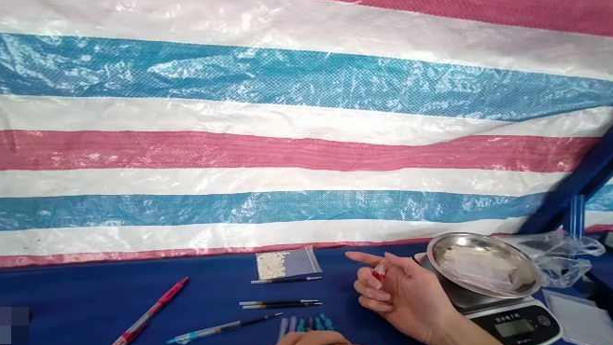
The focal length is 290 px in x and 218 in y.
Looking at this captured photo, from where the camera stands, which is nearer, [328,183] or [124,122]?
[124,122]

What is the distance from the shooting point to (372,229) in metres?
0.514

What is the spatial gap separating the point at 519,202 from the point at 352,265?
1.035 feet

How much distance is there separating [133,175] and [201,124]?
0.151m

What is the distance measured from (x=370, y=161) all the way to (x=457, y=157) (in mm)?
141

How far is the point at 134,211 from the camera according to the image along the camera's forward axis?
0.463 metres

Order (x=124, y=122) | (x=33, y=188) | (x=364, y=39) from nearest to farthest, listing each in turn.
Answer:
1. (x=364, y=39)
2. (x=124, y=122)
3. (x=33, y=188)

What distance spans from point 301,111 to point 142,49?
0.625 ft

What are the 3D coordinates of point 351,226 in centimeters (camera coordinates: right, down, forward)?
(8.1, 13.0, 51.4)

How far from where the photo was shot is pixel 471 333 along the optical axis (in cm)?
28.8

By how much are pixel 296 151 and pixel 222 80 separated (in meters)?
0.146

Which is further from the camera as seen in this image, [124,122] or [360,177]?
[360,177]

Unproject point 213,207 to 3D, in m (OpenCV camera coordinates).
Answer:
(-0.153, 0.077, 0.477)

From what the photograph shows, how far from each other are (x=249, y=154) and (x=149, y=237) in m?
0.259

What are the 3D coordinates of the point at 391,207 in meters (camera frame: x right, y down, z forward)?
(0.150, 0.082, 0.502)

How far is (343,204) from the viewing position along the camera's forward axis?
1.640 feet

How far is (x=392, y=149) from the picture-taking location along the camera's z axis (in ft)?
1.360

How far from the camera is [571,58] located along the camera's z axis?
35.6 cm

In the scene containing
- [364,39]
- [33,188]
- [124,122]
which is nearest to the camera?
[364,39]

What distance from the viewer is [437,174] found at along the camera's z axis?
472 mm

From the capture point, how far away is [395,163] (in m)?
0.449

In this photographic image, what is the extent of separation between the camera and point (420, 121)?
1.257ft
